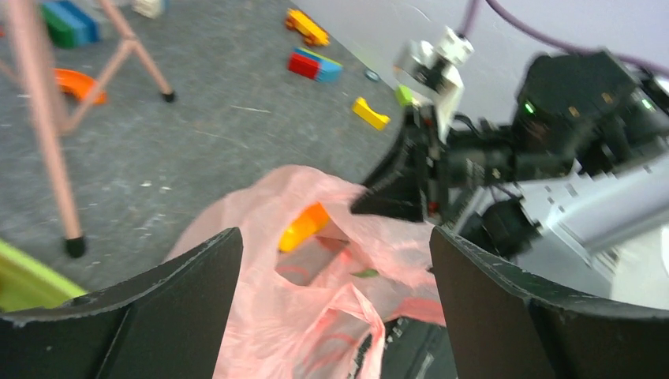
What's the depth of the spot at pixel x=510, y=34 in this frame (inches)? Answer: approximately 27.1 in
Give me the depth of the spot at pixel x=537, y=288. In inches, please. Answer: approximately 3.2 in
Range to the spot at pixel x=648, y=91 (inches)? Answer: approximately 11.6 in
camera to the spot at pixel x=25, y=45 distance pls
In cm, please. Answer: approximately 27.3 cm
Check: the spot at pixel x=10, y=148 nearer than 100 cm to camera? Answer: yes
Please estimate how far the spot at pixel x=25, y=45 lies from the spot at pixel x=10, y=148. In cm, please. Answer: approximately 21.6 cm
